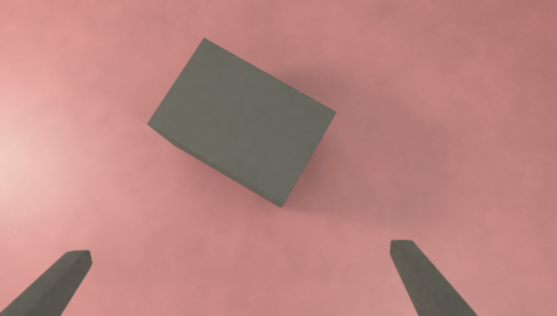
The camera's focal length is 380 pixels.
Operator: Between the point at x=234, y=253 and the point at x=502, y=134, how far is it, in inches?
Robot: 10.9
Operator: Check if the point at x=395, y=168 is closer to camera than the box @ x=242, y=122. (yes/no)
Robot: no
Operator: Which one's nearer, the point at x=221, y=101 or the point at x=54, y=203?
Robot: point at x=221, y=101
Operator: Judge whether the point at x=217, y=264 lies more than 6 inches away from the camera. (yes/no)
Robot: yes
